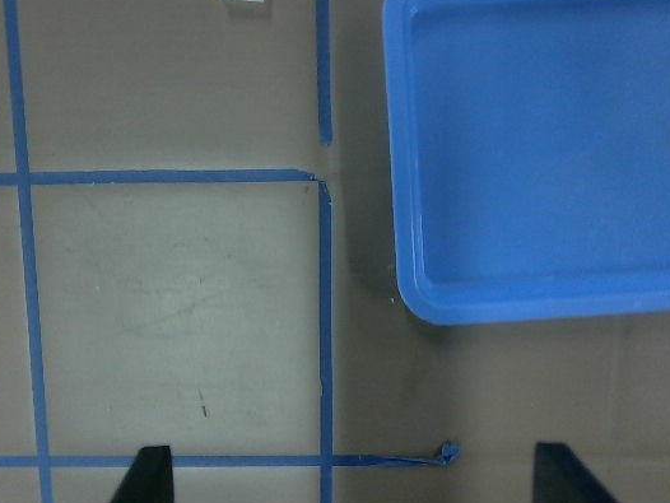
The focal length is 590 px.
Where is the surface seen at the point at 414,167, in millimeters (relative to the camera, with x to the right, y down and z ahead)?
(63, -66, 467)

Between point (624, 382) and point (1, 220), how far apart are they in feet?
1.73

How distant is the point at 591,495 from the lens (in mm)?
122

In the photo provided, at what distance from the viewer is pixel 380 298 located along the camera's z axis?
48.6cm

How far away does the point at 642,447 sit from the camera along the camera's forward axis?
0.51m

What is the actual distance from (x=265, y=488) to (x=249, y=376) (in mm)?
101

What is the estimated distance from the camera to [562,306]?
46.3cm

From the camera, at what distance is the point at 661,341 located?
0.50 meters

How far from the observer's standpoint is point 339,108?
46.1 centimetres

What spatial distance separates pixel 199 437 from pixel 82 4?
1.184ft

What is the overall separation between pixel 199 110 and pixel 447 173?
0.663 feet

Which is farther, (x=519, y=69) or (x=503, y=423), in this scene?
(x=503, y=423)

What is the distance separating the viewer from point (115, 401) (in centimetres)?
49.2

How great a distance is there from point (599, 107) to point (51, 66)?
1.403 feet

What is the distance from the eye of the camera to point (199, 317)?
1.586ft

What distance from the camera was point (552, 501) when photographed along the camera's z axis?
138 millimetres

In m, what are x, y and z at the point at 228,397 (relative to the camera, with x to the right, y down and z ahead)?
(-0.089, 0.123, 0.495)

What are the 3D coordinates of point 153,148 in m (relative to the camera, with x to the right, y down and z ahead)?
(-0.144, -0.082, 0.461)

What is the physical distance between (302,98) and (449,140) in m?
0.12

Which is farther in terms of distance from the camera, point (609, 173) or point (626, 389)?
point (626, 389)

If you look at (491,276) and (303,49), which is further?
(491,276)
